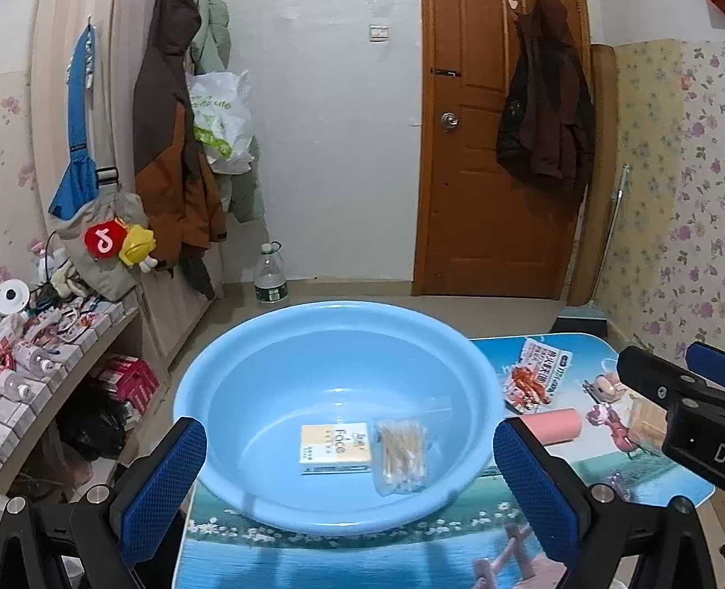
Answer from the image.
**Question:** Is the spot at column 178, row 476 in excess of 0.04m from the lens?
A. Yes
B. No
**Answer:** A. Yes

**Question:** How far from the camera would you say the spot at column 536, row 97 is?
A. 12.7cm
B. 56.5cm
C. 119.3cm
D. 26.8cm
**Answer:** C. 119.3cm

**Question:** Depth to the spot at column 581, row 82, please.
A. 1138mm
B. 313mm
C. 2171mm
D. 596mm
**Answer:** A. 1138mm

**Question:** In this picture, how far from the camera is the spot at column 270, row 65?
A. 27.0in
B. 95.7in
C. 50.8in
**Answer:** C. 50.8in

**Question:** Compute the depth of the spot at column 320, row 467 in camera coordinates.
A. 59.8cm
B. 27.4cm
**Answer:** B. 27.4cm

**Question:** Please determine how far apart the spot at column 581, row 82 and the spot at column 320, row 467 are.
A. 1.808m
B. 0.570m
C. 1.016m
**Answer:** A. 1.808m

